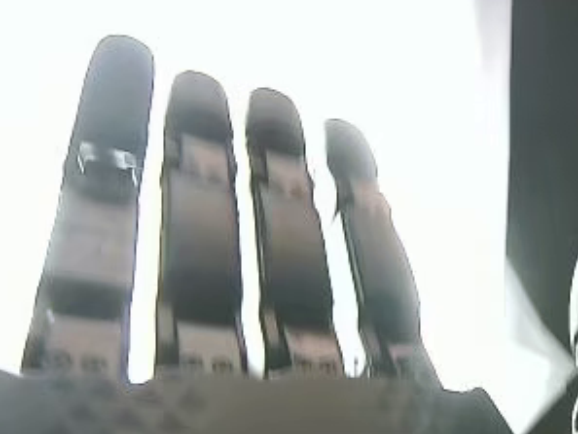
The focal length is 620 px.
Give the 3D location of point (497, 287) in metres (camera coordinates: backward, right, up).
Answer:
(-0.675, 0.235, -0.077)

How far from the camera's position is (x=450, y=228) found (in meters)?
0.638

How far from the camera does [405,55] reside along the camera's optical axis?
0.588 m

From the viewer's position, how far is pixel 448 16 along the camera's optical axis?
23.76 inches

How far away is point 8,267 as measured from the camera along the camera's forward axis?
447 millimetres

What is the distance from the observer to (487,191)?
2.147 ft

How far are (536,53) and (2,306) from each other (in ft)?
1.827

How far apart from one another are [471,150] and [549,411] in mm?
341

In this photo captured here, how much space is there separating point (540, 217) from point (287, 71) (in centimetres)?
35.4

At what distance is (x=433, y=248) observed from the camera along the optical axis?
0.631 m

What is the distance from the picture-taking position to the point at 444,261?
63.7cm

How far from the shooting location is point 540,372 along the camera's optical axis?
698mm

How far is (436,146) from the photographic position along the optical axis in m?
0.618

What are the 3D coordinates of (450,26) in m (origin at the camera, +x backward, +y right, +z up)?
(-0.606, 0.155, 0.183)

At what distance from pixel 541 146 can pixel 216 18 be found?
386 millimetres

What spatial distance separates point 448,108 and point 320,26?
157mm

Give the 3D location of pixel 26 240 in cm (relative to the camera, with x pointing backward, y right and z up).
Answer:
(-45.2, -17.2, -1.8)

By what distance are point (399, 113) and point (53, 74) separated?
29.0cm
